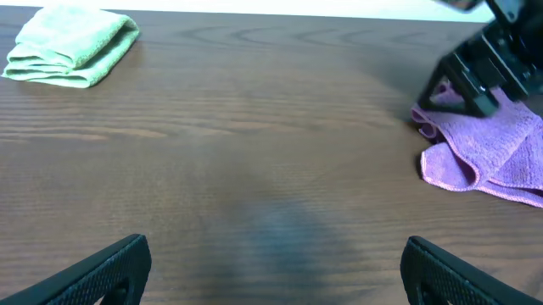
How far apart, point to point, are the spot at (99,31) and the spot at (527,128)? Give it in cm. A rough figure will do.
53 cm.

Compared with the spot at (439,30), is the spot at (527,128) closer to the camera?
Yes.

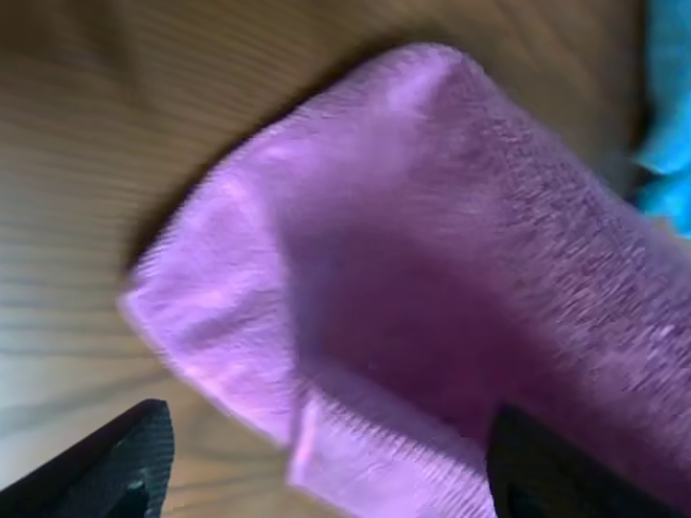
How far apart, point to point, are the spot at (523,45) and the spot at (590,220)? Give it in cm. A rough figure will do.
16 cm.

Compared with the spot at (134,282), is the spot at (311,210) closer to the camera?
No.

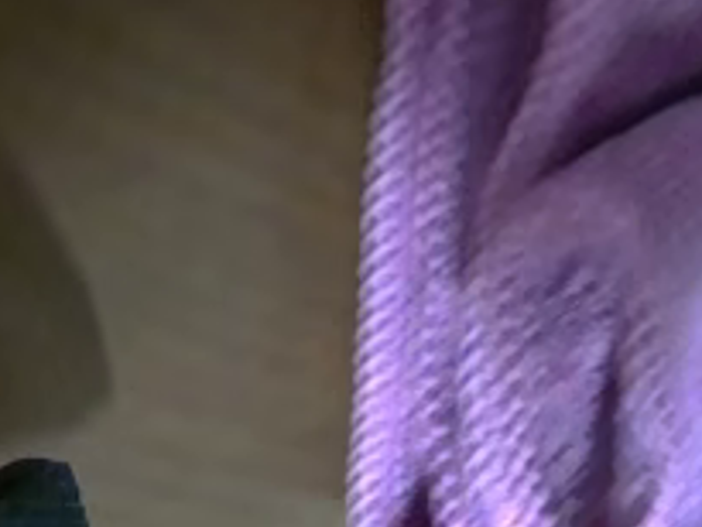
How far apart, point to point, are the spot at (217,275) and the spot at (169,210)? Give it in cm. A rough figure will do.
1 cm.

